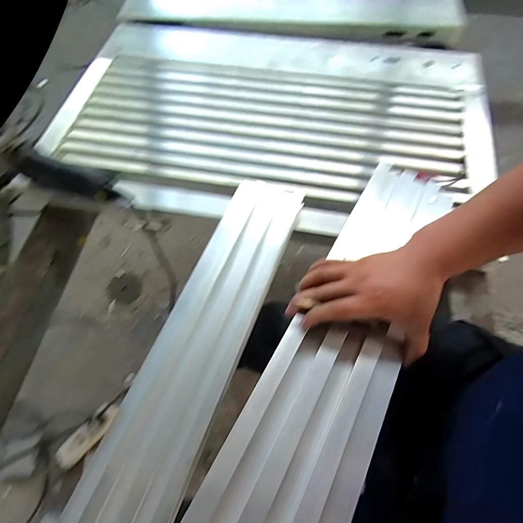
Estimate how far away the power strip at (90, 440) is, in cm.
88.7
